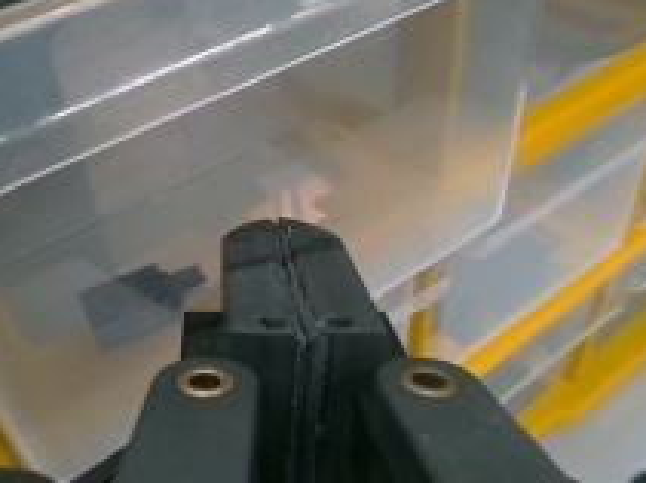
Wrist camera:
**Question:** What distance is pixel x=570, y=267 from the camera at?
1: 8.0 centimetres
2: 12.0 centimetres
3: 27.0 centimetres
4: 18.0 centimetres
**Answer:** 3

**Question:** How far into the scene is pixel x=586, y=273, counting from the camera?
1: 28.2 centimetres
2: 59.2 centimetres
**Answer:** 1

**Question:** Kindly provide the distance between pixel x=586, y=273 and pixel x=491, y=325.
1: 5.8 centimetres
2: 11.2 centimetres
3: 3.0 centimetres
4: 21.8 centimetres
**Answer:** 1

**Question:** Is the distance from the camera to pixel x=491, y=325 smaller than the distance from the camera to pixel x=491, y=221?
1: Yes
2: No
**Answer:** 2

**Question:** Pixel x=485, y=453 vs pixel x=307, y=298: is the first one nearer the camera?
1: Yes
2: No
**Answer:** 1

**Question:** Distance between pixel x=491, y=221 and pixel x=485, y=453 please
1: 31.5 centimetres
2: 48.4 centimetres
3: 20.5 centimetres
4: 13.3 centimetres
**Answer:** 4

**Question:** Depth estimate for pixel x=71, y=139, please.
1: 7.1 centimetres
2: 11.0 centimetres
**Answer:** 1

